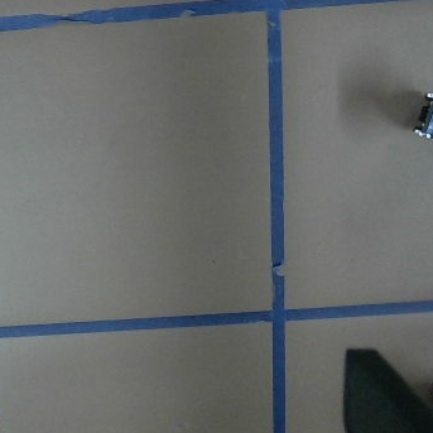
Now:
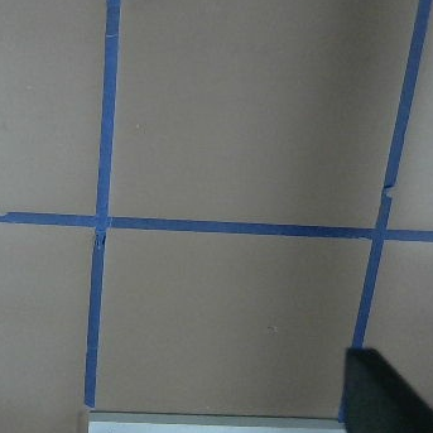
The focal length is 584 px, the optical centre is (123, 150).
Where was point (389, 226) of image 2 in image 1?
[287, 306]
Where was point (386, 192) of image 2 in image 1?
[277, 271]
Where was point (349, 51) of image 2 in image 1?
[203, 129]
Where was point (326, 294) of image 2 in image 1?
[233, 385]
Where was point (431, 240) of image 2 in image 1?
[337, 316]
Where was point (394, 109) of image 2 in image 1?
[265, 182]
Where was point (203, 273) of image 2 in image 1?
[96, 375]
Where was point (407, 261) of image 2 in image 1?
[315, 341]
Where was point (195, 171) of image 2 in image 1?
[65, 271]
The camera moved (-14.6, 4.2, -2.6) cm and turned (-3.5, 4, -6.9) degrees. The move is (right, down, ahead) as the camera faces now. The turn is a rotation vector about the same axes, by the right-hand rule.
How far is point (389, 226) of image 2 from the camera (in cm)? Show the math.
Match in image 1: (287, 306)
Lens distortion: small
Without the rotation = (287, 306) rotated by (3.5, -4, 6.9) degrees = (225, 282)
Parallax in x = 225 − 389 = -164 px
Pixels from centre = 225 − 123 = 102 px
Depth = (focal length × move right − pixels from centre × move ahead) ÷ parallax = (584 × (-14.6) − 102 × (-2.6)) ÷ (-164) = (-8526.4 − (-265.2)) ÷ (-164) = -8261.2 ÷ (-164) = 50.4 cm
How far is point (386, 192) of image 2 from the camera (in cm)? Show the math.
Match in image 1: (277, 271)
Lens distortion: small
Without the rotation = (277, 271) rotated by (3.5, -4, 6.9) degrees = (220, 247)
Parallax in x = 220 − 386 = -166 px
Pixels from centre = 220 − 123 = 97 px
Depth = (focal length × move right − pixels from centre × move ahead) ÷ parallax = (584 × (-14.6) − 97 × (-2.6)) ÷ (-166) = (-8526.4 − (-252.2)) ÷ (-166) = -8274.2 ÷ (-166) = 49.8 cm
